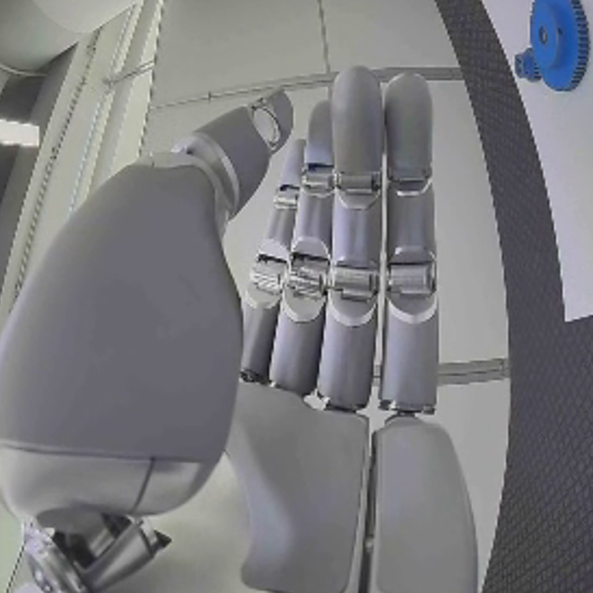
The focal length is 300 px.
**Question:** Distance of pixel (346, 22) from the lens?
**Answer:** 100.9 centimetres

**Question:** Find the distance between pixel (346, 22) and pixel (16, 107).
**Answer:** 188.9 centimetres

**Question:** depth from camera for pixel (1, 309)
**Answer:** 101.2 centimetres

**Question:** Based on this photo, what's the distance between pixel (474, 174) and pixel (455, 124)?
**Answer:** 15.9 centimetres

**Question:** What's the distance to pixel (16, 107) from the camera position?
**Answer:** 103.8 centimetres

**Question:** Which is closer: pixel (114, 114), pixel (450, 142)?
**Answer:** pixel (450, 142)

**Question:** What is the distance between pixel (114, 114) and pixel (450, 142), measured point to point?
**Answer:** 179.7 centimetres

